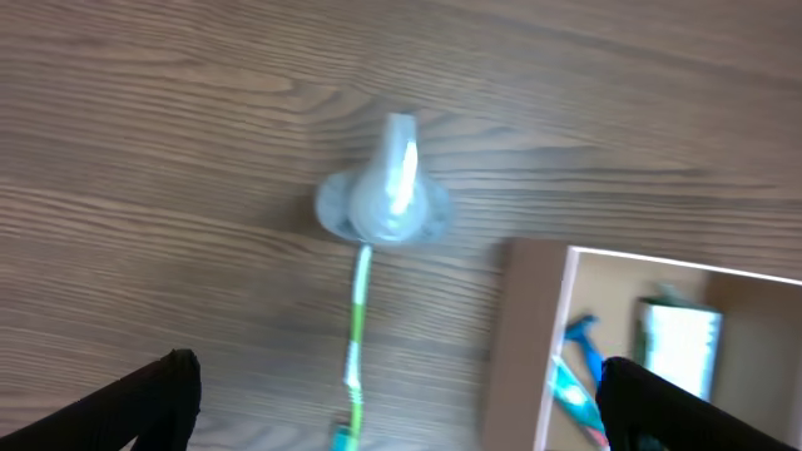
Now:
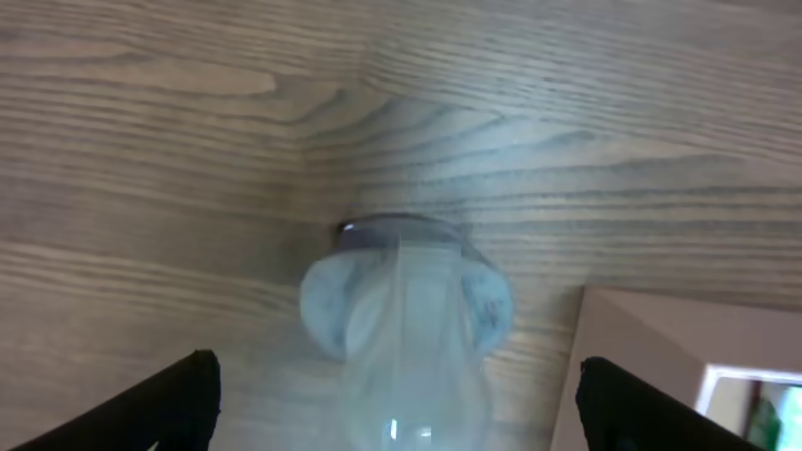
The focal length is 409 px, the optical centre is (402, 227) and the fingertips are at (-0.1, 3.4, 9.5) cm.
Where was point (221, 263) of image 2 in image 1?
[241, 215]
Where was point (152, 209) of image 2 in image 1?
[191, 172]
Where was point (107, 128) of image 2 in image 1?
[162, 111]
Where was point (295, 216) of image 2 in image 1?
[298, 179]
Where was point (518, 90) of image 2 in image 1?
[460, 97]
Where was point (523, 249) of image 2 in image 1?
[466, 209]
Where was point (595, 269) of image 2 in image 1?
[519, 225]
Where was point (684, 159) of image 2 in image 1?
[574, 148]
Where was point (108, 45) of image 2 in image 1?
[171, 53]
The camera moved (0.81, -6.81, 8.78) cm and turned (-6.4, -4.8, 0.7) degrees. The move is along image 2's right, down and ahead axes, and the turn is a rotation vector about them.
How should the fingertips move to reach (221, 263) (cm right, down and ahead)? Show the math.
Same point in image 1: (241, 215)
Lens distortion: small
Without the rotation = (241, 215) rotated by (6.4, 4.8, -0.7) degrees = (278, 172)
Parallax in y = 172 - 263 = -91 px
Pixels from centre = 172 - 227 = -55 px
Depth = (focal length * move down - pixels from centre * move ahead) / parallax = (409 * (-6.81) - (-55) * 8.78) / (-91) = (-2785.29 - (-482.9)) / (-91) = -2302.39 / (-91) = 25.3 cm
Right of the camera: about -11.4 cm
Down from the camera: about 2.3 cm
From the fingertips = (right, down, depth) - fingertips = (-11.4, 2.3, 25.3) - (-0.1, 3.4, 9.5) = (-11.3, -1.1, 15.8) cm
Between the fingers? no
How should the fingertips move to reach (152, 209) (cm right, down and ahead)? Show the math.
Same point in image 1: (191, 172)
Lens distortion: small
Without the rotation = (191, 172) rotated by (6.4, 4.8, -0.7) degrees = (228, 130)
Parallax in y = 130 - 209 = -79 px
Pixels from centre = 130 - 227 = -97 px
Depth = (focal length * move down - pixels from centre * move ahead) / parallax = (409 * (-6.81) - (-97) * 8.78) / (-79) = (-2785.29 - (-851.66)) / (-79) = -1933.63 / (-79) = 24.5 cm
Right of the camera: about -15.2 cm
Down from the camera: about -1.0 cm
From the fingertips = (right, down, depth) - fingertips = (-15.2, -1.0, 24.5) - (-0.1, 3.4, 9.5) = (-15.1, -4.4, 15.0) cm
Between the fingers? no
